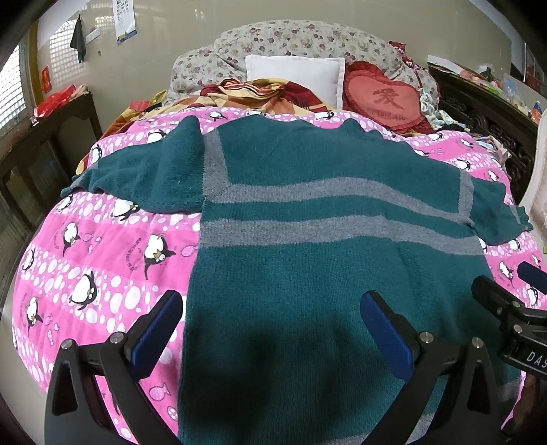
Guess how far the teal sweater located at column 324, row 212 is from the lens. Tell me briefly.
Approximately 23.3cm.
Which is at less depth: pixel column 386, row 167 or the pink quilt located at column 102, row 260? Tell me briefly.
It's the pink quilt located at column 102, row 260.
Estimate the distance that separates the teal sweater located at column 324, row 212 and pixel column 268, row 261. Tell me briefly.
roughly 8.9cm
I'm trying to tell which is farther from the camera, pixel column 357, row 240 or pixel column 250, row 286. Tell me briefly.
Farther: pixel column 357, row 240
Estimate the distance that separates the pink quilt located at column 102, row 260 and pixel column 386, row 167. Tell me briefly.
~39.3cm
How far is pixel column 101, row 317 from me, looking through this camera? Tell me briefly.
Approximately 14.6cm.
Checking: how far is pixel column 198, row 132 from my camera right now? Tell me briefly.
About 26.0cm.
